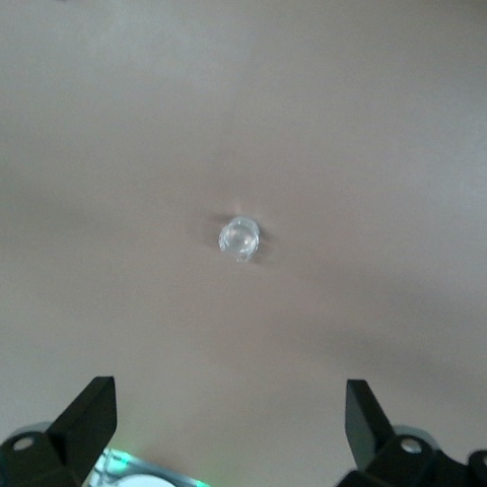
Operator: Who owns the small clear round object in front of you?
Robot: I can't tell who owns it from the photo.
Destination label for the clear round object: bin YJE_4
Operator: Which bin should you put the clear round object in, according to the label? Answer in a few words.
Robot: Bin YJE_4
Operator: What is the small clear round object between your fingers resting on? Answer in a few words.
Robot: A plain beige surface
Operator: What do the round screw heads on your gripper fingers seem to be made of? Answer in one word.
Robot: Metal
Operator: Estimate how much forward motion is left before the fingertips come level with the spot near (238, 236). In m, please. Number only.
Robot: 0.347
